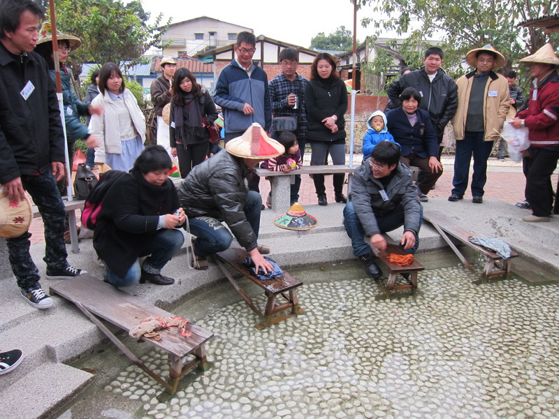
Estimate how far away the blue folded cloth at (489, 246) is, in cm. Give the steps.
Edges: (471, 236), (510, 257)
Physical size ≈ 38.2 cm
Size in the image = √((510 − 471)² + (257 − 236)²) = 44 px
Focal length ≈ 410 px
Depth = focal length × physical size / size in the image = 410 × 38.2 / 44 = 356.0 cm
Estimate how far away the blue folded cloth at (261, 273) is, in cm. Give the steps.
Edges: (243, 262), (283, 275)
Physical size ≈ 30.4 cm
Size in the image = √((283 − 243)² + (275 − 262)²) = 42 px
Depth = focal length × physical size / size in the image = 410 × 30.4 / 42 = 296.8 cm
